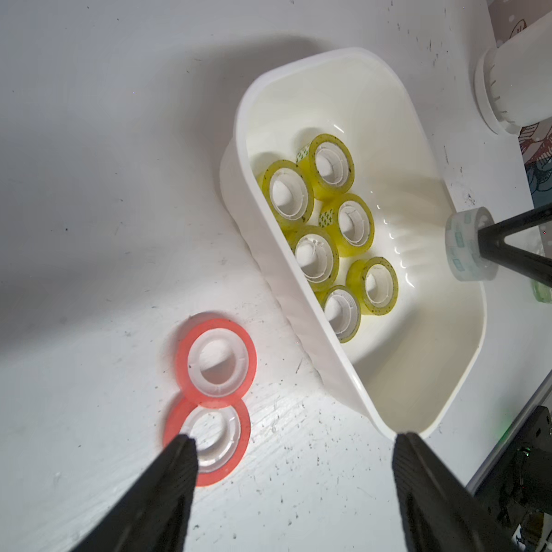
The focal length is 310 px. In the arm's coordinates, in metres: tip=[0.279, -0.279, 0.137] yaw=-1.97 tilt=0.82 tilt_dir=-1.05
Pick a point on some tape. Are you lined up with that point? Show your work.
Tape: pixel (371, 280)
Spot straight below the gripper: (198, 385)
Offset right in the picture ≈ 0.156 m
Offset up in the picture ≈ 0.070 m
Picture right, in the arm's axes = (cos(yaw), sin(yaw)) = (cos(-1.97), sin(-1.97)) = (-0.389, -0.921)
Picture up, in the arm's axes = (-sin(yaw), cos(yaw)) = (0.921, -0.389)
Move = offset right · picture right + offset up · picture up = 0.156 · (-0.389, -0.921) + 0.070 · (0.921, -0.389) = (0.004, -0.171) m
Goal = tip + move = (0.279, -0.279) + (0.004, -0.171) = (0.283, -0.450) m
Length of the move = √(0.004² + (-0.171)²) = 0.171 m
Lined up (within 0.02 m)? 0.171 ≥ 0.02, so no
